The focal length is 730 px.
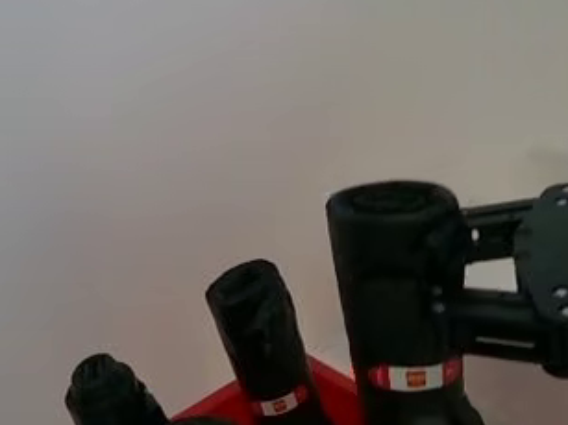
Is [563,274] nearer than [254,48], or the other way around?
[563,274]

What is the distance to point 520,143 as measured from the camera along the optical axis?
0.731m

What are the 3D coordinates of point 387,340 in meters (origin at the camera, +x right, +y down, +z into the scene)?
(0.039, 0.049, 0.281)

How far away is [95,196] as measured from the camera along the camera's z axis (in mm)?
502

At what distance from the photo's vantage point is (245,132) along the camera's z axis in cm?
56.1

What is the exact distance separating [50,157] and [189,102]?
0.110m

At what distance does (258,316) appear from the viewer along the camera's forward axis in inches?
15.22

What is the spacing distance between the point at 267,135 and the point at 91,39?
157 millimetres

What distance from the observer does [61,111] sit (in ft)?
1.574

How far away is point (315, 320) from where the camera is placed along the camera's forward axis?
2.068ft

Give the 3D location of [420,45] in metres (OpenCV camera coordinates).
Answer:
(0.118, -0.145, 0.642)

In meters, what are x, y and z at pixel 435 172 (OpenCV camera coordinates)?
(0.137, -0.036, 0.676)

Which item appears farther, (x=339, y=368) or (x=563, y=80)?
(x=563, y=80)

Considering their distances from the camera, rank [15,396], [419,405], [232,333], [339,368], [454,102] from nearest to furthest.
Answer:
[419,405]
[232,333]
[15,396]
[339,368]
[454,102]

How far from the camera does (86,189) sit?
49.7cm

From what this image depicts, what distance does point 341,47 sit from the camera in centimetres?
59.5

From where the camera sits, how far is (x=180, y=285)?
55.1cm

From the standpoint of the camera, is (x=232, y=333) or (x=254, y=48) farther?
(x=254, y=48)

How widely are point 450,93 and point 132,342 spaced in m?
0.358

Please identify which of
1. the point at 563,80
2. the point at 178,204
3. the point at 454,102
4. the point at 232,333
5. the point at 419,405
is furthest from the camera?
the point at 563,80

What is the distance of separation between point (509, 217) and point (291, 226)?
317 mm

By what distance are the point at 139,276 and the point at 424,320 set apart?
0.301m

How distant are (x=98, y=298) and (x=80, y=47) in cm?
17.6
